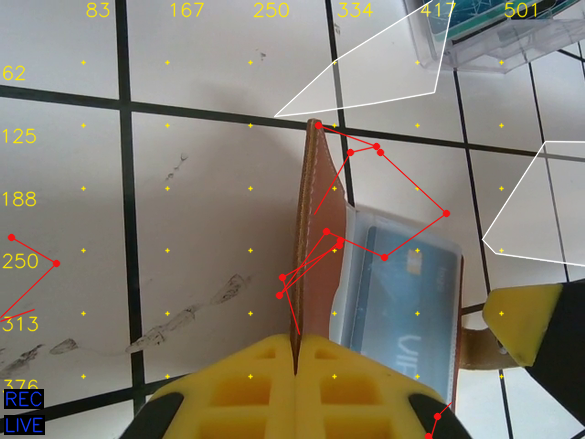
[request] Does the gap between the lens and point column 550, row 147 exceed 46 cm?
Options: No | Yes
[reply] No
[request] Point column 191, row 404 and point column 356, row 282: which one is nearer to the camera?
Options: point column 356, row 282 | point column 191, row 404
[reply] point column 191, row 404
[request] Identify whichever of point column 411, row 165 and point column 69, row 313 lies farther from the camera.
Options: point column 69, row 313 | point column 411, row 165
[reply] point column 411, row 165
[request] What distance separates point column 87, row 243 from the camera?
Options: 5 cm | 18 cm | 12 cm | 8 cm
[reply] 12 cm
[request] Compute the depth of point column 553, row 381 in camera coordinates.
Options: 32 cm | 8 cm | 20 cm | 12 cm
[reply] 12 cm
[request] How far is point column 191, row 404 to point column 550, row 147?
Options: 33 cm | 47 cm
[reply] 33 cm
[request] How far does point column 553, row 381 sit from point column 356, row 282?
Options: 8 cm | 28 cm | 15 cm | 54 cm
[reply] 8 cm
